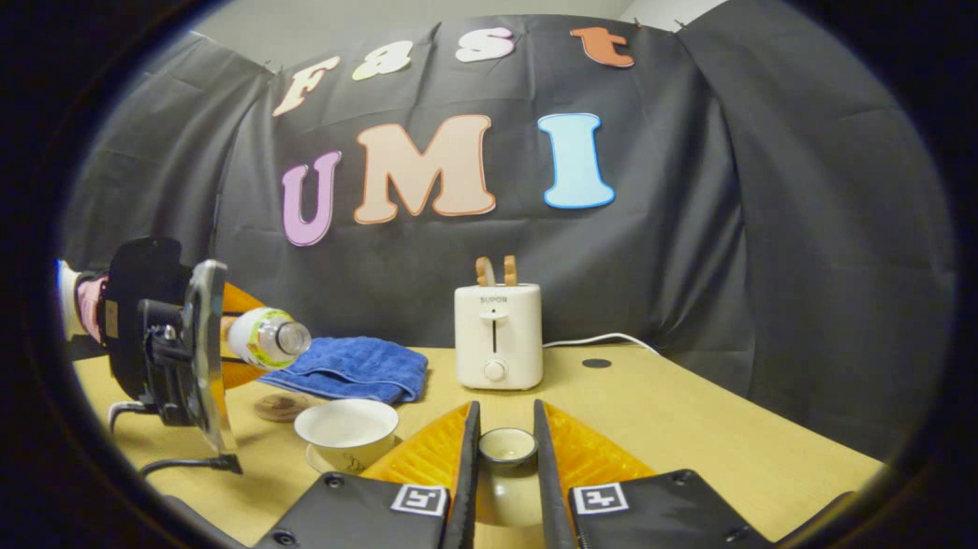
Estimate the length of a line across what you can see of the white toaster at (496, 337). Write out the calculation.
Actual size: about 13.7 cm
Edges: (454, 338), (540, 336)
Apparent size = sqrt((540 - 454)^2 + (338 - 336)^2) = 86 px
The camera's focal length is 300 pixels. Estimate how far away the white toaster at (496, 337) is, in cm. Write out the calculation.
Distance = focal length * actual size / apparent size = 300 * 13.7 / 86 = 47.8 cm
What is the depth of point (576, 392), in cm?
43.6
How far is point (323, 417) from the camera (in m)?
0.20
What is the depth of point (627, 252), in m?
0.74
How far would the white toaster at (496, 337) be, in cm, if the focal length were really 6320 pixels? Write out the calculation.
Distance = focal length * actual size / apparent size = 6320 * 13.7 / 86 = 1006.8 cm
